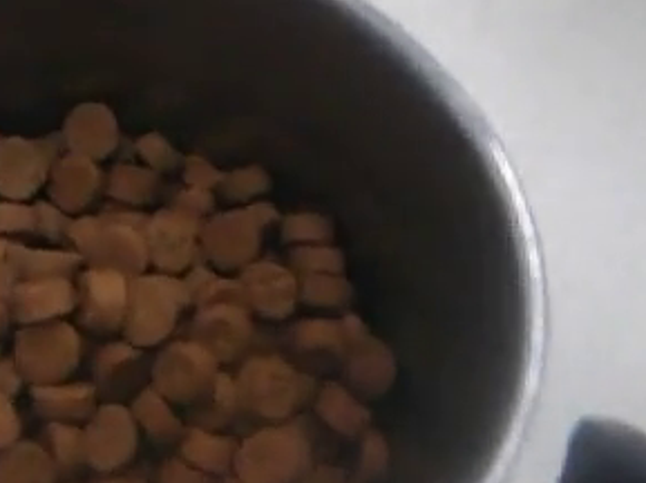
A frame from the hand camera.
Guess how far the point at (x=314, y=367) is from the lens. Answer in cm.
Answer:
~12.1 cm
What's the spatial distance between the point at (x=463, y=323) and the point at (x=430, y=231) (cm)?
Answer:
~1.1 cm
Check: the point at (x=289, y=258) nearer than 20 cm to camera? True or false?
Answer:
True
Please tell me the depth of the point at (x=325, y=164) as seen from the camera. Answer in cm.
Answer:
~12.7 cm
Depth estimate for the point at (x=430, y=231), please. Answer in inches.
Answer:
~4.5 in
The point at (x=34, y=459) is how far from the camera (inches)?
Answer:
~4.2 in
